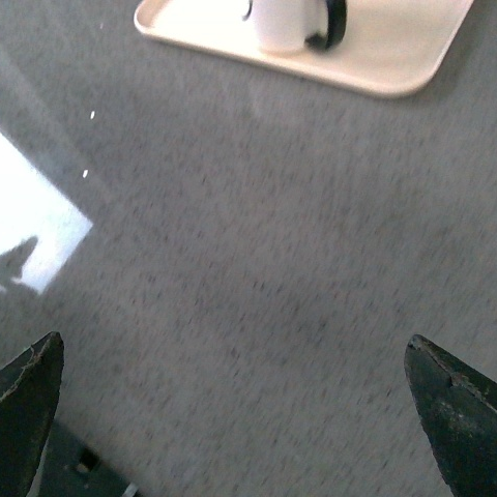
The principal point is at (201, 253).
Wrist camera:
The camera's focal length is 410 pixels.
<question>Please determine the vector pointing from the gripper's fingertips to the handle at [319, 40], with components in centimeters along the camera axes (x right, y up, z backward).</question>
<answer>(9.5, 20.7, -25.5)</answer>
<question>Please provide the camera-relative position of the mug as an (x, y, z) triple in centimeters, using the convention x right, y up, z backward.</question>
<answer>(7.4, 19.6, -35.1)</answer>
